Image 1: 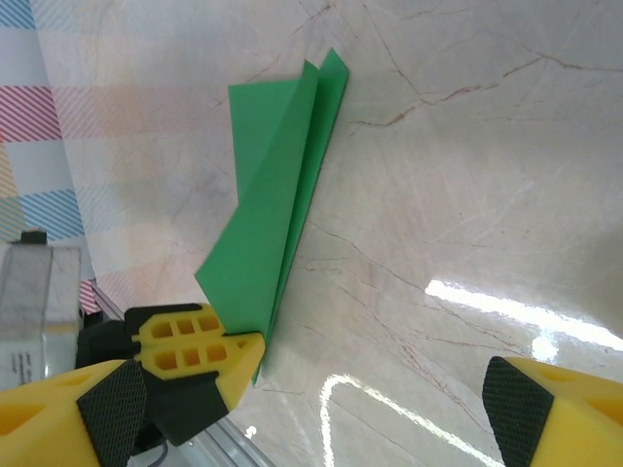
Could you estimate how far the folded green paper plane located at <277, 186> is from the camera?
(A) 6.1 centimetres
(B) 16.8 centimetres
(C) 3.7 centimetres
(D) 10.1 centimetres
B
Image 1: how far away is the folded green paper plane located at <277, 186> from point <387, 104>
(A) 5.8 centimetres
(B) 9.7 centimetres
A
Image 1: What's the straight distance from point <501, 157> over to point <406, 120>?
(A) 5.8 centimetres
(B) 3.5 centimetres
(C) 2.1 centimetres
B
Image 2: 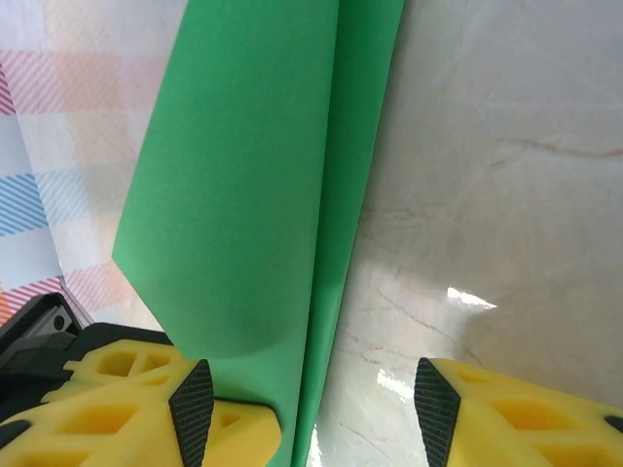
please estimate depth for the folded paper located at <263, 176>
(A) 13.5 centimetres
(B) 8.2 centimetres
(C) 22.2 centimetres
B
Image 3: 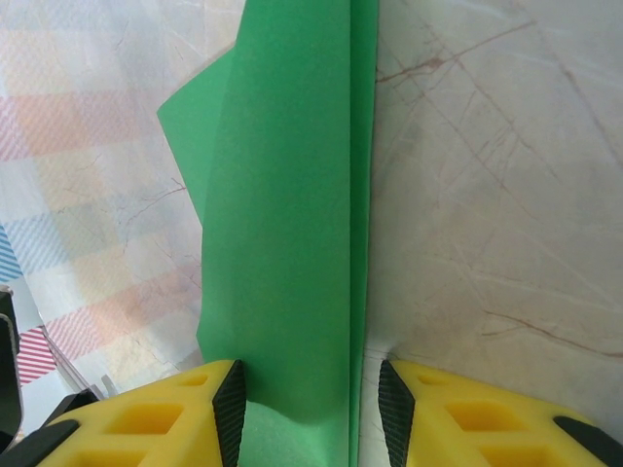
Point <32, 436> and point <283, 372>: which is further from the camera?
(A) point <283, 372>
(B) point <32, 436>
A
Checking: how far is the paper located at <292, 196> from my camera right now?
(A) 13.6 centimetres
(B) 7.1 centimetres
B
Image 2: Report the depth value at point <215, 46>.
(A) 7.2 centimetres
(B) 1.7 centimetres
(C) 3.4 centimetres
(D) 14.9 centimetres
A
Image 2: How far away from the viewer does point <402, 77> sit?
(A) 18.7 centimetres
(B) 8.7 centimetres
B
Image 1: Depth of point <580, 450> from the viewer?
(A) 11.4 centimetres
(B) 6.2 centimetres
B
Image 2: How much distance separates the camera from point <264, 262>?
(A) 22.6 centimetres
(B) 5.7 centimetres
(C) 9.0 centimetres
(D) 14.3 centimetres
C
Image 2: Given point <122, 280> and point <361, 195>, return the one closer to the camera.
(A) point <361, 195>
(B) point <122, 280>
A
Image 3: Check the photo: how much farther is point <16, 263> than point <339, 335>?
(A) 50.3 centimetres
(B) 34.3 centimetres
A
